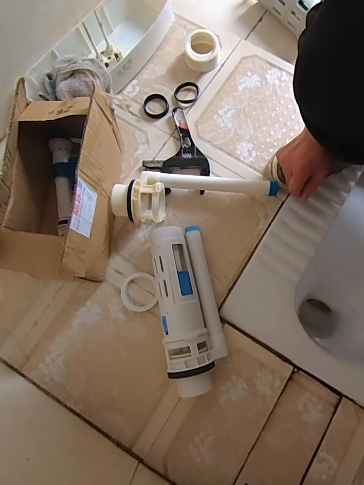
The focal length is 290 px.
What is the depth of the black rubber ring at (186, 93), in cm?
63.5
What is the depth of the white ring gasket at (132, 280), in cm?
54.1
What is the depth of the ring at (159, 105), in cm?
62.8
